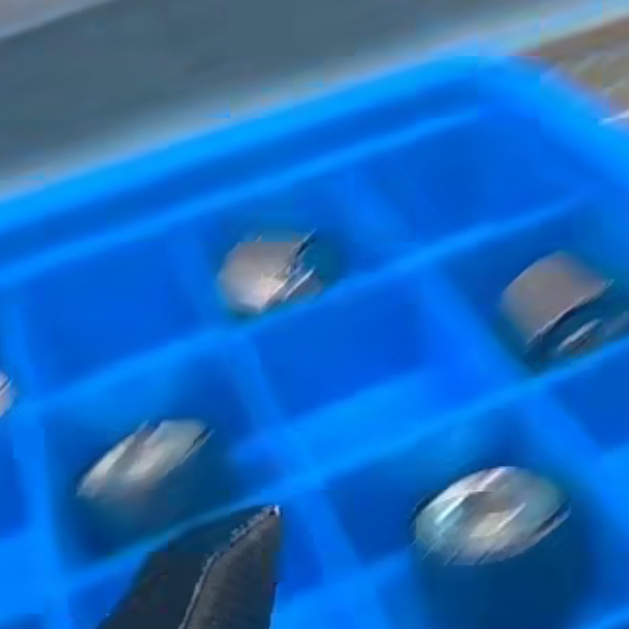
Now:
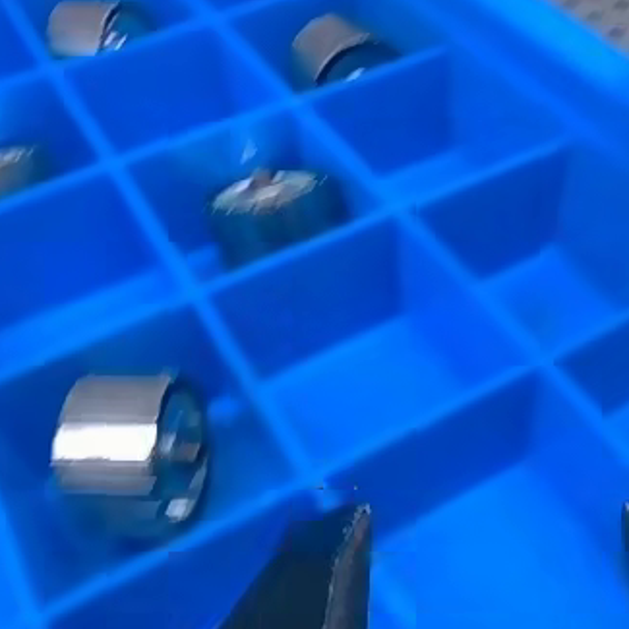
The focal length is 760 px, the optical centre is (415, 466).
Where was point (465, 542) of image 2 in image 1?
out of view
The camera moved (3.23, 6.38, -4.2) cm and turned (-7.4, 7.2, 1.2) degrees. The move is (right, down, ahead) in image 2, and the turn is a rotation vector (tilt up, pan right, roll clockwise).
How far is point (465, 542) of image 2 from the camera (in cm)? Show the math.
In image 1: out of view, so can't triangulate
Estimated depth ≈ 15.7 cm
